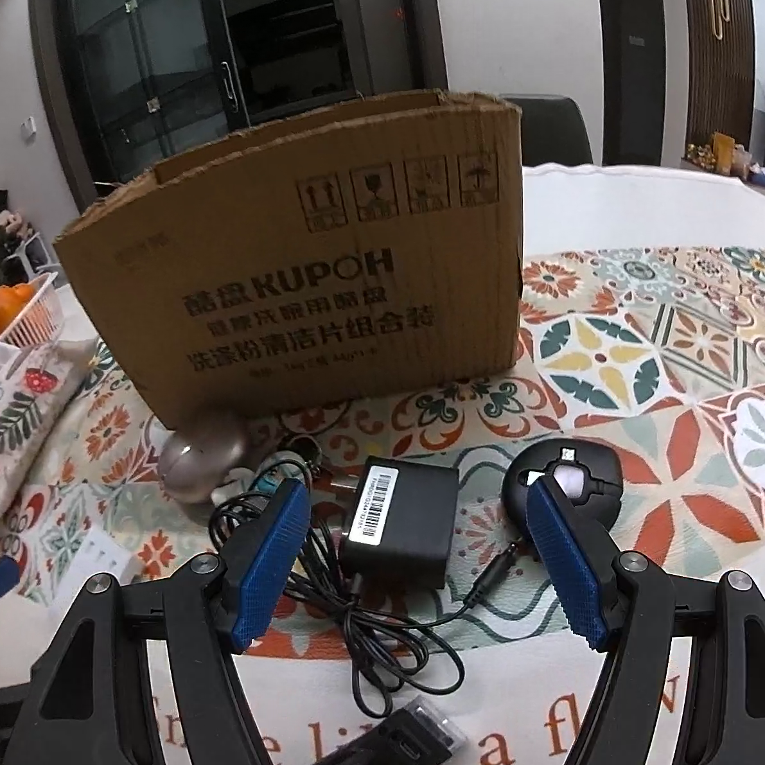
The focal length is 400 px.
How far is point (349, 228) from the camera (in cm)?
15.4
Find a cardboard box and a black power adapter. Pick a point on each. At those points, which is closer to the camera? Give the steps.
Cardboard box: at (333, 252), depth ≈ 16.1 cm
Black power adapter: at (397, 537), depth ≈ 14.0 cm
Compare the depths: 14.0 < 16.1
Closer: black power adapter
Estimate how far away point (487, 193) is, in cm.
15.0
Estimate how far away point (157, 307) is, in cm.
16.3
